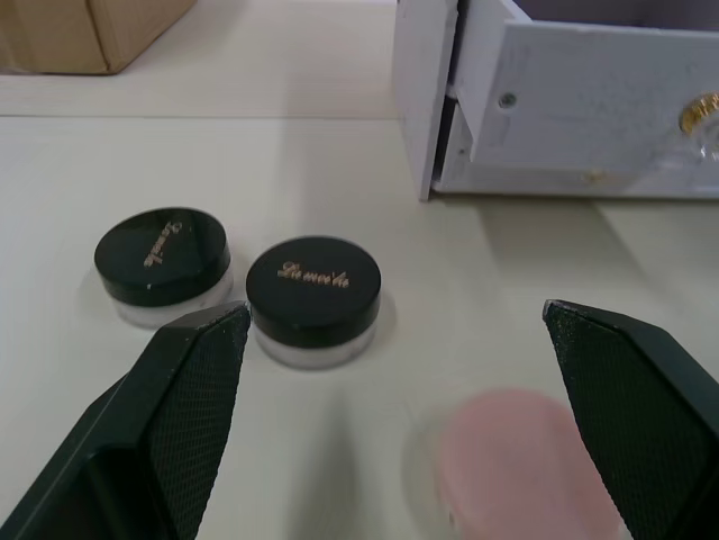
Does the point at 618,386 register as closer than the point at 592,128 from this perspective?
Yes

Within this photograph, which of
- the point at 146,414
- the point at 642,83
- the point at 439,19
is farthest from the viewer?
the point at 439,19

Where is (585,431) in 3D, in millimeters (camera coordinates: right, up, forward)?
(44, -31, 84)

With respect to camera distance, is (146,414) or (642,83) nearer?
(146,414)

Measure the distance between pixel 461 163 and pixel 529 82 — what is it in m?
0.088

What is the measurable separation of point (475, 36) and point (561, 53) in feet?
0.160

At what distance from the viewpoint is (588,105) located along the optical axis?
150 millimetres

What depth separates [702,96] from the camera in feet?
0.488

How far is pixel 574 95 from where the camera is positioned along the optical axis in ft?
0.485

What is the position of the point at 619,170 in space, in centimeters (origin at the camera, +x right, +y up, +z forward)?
(10.2, 3.9, 16.9)

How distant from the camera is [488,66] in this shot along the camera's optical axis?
0.156 meters

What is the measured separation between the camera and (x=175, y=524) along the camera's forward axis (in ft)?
0.204

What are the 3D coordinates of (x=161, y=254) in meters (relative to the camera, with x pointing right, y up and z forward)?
(-0.081, 0.007, 0.182)

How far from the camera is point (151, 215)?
0.198m

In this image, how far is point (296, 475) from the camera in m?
0.143

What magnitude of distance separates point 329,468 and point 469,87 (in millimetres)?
157

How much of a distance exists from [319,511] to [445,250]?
0.142 meters

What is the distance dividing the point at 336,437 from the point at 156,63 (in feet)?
1.336

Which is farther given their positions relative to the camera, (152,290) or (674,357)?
(152,290)

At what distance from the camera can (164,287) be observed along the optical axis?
17.2 cm

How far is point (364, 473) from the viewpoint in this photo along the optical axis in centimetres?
14.4

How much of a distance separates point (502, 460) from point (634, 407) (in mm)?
81

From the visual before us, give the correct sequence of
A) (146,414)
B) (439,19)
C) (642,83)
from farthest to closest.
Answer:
(439,19)
(642,83)
(146,414)
